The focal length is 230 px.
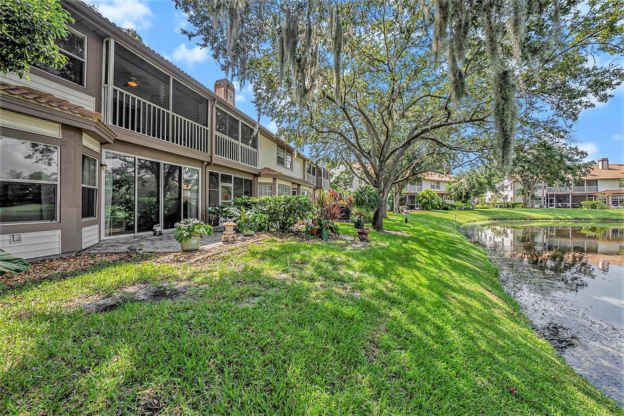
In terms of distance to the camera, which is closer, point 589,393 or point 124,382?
point 124,382

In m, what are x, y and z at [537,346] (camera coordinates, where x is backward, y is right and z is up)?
(-3.87, 3.72, -2.29)

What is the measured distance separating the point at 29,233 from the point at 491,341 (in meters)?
8.18

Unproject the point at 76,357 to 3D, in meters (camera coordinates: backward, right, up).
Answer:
(-2.11, -2.12, -1.35)

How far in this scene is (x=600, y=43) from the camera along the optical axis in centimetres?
628

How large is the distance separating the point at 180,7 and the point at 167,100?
9.39 ft

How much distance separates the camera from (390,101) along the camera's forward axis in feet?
31.9

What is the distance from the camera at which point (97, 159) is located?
6.02 metres

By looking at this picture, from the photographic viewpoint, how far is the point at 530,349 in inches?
144

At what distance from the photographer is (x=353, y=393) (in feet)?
7.04

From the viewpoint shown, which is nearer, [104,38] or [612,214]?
[104,38]

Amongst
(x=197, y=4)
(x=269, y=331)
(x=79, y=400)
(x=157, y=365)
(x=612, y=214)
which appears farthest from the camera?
(x=612, y=214)

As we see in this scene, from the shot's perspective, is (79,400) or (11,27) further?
(11,27)

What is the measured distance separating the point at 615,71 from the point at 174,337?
40.2 ft

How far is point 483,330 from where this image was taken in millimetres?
3748

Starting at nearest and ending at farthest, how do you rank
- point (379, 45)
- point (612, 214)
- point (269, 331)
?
point (269, 331), point (379, 45), point (612, 214)

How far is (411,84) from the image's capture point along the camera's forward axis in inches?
390

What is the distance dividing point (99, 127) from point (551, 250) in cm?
1846

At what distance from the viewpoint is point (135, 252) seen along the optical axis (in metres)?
5.34

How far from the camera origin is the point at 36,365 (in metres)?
2.01

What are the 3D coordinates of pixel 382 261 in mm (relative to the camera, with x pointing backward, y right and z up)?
(-6219, 1856, -1406)

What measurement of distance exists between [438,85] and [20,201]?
43.0 ft

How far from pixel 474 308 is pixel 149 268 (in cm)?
613
